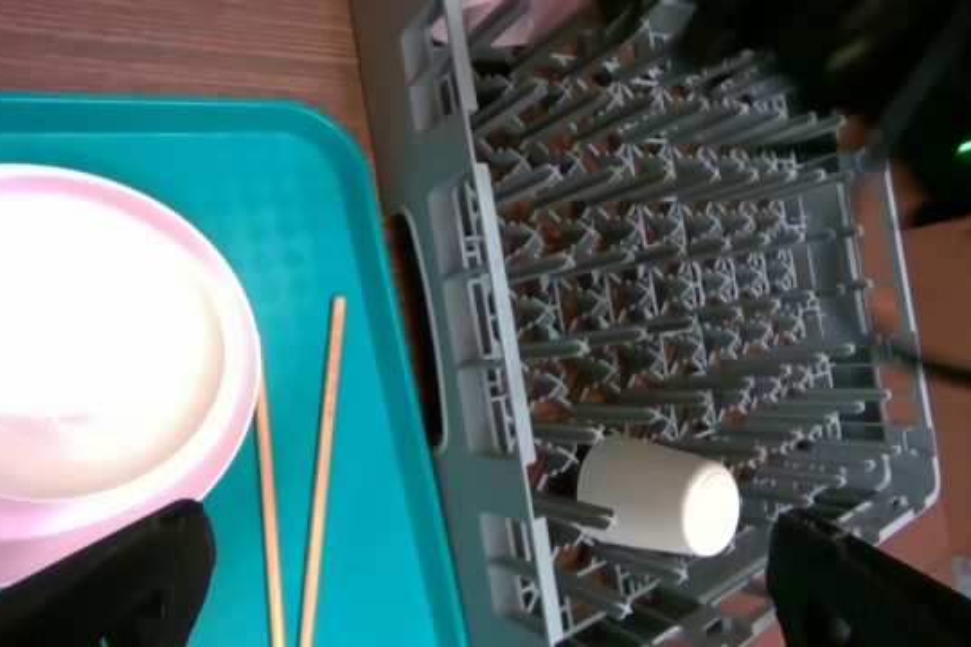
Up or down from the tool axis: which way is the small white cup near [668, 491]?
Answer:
down
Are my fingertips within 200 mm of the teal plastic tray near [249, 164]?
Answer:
nope
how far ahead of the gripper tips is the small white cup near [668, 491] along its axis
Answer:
20.3 cm
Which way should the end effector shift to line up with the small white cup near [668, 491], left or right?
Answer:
right
